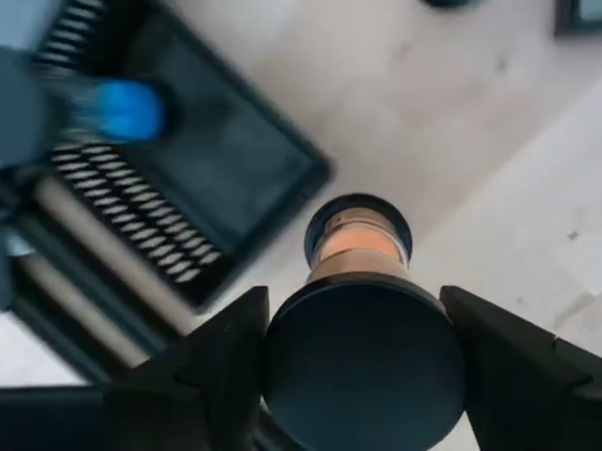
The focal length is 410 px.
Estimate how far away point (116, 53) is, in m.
0.236
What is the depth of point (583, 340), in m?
0.237
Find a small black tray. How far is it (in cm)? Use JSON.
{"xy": [196, 194], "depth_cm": 25.5}
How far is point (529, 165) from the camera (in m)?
0.215
